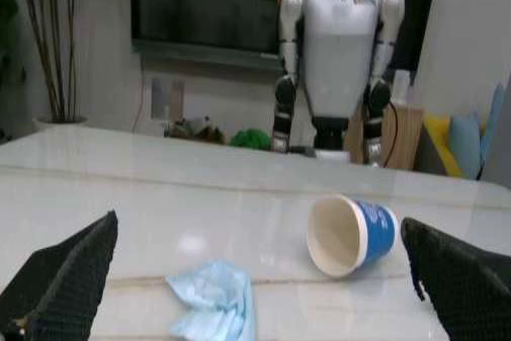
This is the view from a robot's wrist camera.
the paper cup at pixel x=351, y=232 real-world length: 4.5 inches.
